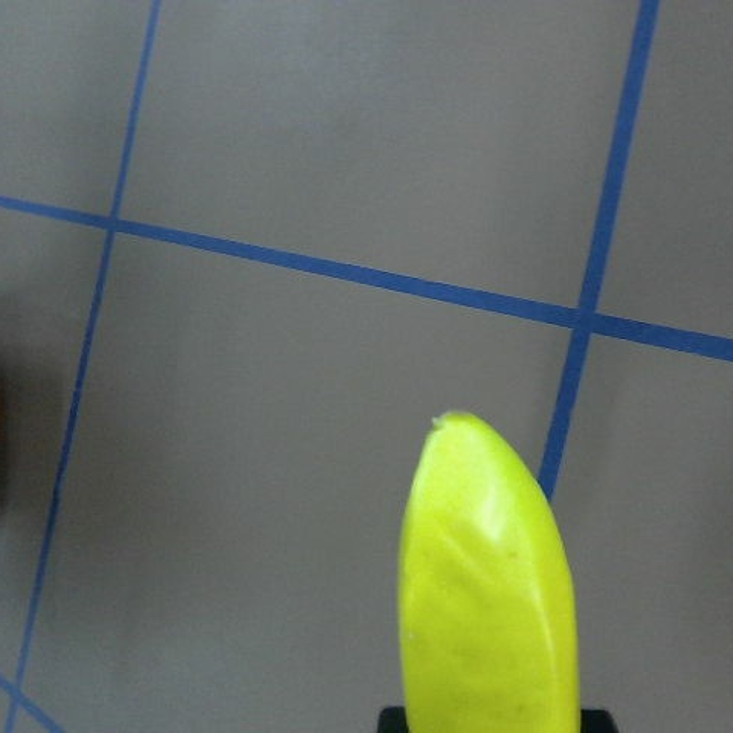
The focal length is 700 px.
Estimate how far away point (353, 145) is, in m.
0.44
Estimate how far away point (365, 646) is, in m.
0.41
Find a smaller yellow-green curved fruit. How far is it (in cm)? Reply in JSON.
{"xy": [486, 587], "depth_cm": 14.1}
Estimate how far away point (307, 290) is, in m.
0.45
